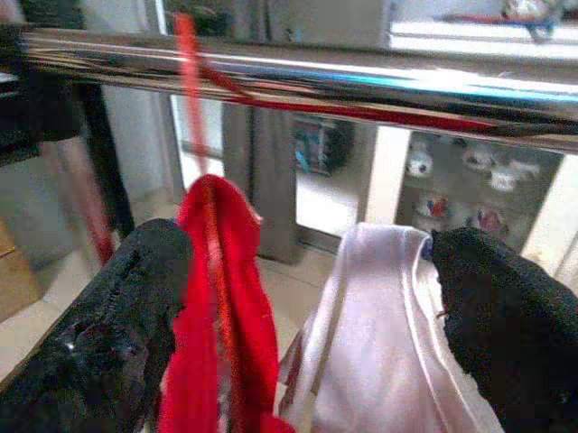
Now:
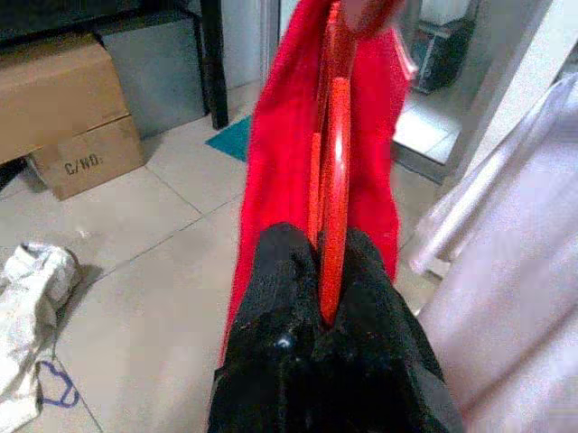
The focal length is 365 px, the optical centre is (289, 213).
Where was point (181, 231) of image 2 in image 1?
hidden
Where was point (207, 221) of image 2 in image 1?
hidden
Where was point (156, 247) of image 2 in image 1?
hidden
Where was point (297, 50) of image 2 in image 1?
moved
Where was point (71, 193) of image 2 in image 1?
out of view
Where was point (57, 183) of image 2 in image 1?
out of view
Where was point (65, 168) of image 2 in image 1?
out of view
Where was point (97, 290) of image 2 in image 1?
out of view
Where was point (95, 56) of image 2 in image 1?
out of view
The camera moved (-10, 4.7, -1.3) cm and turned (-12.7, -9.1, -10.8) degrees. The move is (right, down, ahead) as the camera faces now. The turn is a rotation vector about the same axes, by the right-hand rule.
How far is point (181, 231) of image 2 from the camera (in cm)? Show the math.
Same point in image 1: hidden, so can't triangulate
Estimated depth ≈ 115.4 cm
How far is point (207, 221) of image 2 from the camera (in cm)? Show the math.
Same point in image 1: hidden, so can't triangulate
Estimated depth ≈ 118.9 cm
